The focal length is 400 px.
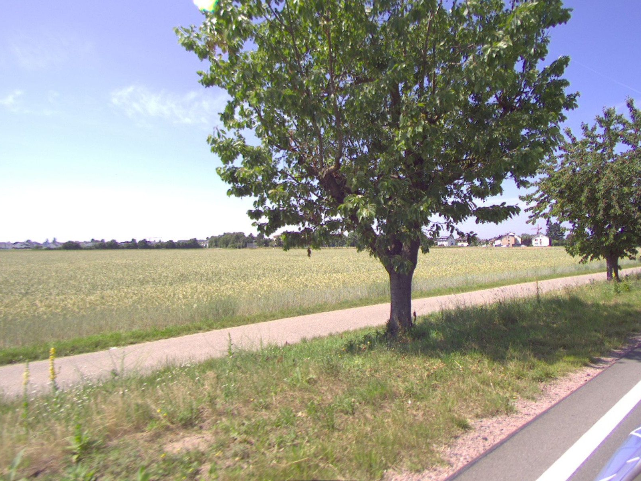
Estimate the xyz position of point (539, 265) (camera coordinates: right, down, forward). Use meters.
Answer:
(15.38, 1.68, 27.81)

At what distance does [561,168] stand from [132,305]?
17313 millimetres

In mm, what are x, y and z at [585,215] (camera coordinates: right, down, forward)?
(12059, -1085, 17955)

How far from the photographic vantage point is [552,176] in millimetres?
17376

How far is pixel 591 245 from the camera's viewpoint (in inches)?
753

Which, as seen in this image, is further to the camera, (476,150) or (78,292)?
(78,292)

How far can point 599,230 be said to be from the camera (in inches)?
676

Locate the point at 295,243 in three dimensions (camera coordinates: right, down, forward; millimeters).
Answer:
(-486, 44, 7694)

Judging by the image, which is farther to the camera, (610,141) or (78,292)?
(610,141)

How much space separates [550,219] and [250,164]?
17.7 metres

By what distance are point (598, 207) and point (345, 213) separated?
15405 mm

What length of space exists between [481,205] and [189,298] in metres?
9.23

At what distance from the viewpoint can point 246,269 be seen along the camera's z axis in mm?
21354

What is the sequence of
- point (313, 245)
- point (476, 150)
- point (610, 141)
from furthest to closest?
1. point (610, 141)
2. point (313, 245)
3. point (476, 150)

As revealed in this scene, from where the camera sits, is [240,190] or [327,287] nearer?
[240,190]

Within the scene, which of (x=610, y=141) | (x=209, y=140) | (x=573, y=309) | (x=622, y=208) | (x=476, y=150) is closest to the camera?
(x=476, y=150)

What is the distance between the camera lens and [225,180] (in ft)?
23.9

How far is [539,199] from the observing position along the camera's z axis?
61.9 ft

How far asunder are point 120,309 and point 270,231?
236 inches

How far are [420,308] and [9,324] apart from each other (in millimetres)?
12021

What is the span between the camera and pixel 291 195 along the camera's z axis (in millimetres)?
7687

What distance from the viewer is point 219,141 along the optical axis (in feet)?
23.3

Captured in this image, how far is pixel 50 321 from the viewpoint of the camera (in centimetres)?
1030
